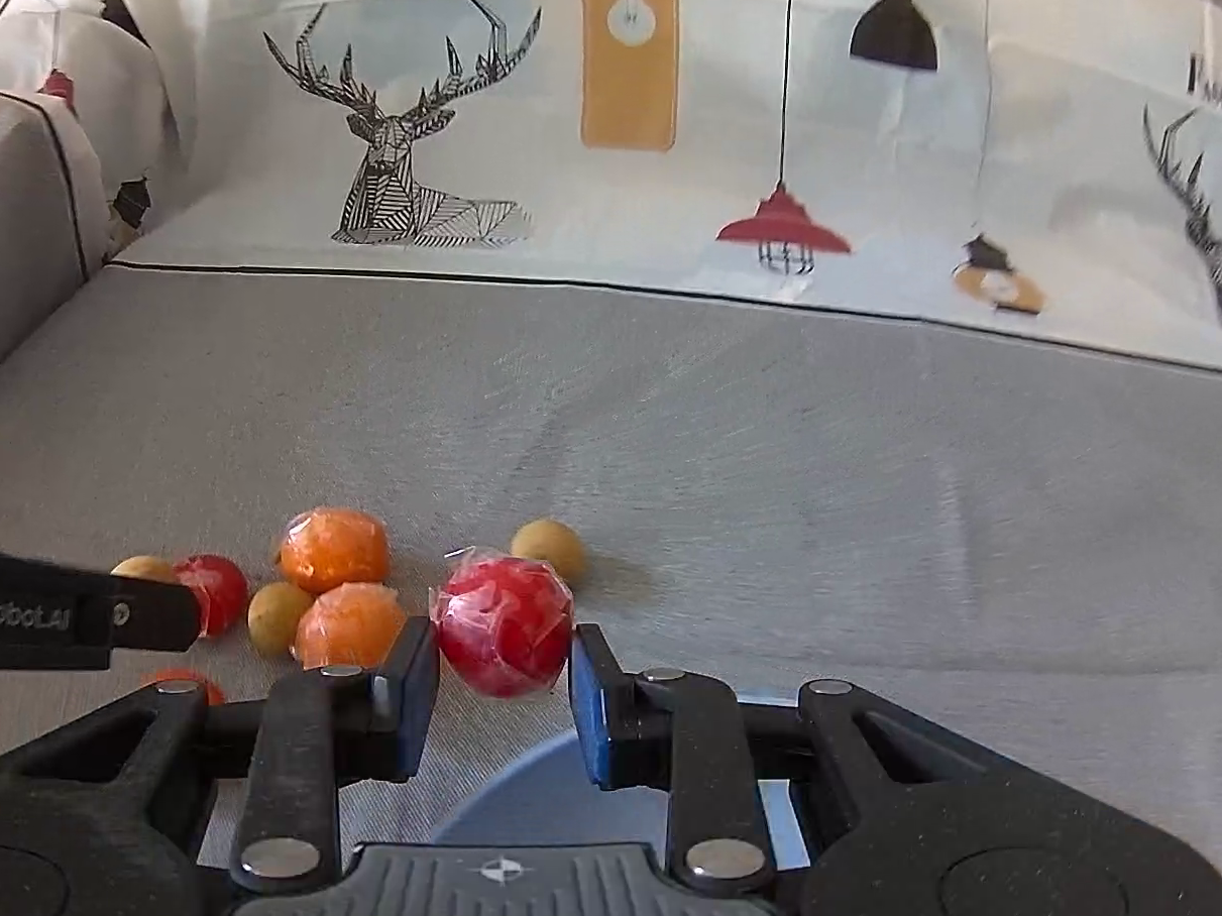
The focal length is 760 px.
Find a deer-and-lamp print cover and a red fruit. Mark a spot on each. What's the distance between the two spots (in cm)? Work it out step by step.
Deer-and-lamp print cover: at (379, 79), depth ~ 46.8 cm
Red fruit: at (503, 615), depth ~ 13.6 cm
Gap in the image plane ~ 30.4 cm
Depth gap = 46.8 - 13.6 = 33.2 cm
Straight-line distance = sqrt(gap in the image plane**2 + depth gap**2) = sqrt(30.4**2 + 33.2**2) = 45.0 cm
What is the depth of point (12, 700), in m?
0.247
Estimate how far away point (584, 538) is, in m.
0.293
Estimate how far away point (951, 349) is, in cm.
34.5
